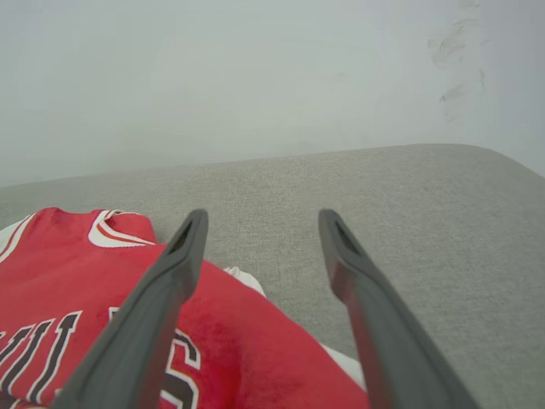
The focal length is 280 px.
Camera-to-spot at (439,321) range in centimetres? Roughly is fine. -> about 17 centimeters
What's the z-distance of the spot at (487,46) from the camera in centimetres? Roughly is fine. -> about 48 centimeters
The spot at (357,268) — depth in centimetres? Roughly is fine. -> about 8 centimeters
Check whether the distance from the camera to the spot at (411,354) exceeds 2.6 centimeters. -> yes
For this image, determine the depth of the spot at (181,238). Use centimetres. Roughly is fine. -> about 9 centimeters
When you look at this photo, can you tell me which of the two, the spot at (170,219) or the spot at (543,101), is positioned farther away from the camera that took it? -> the spot at (543,101)
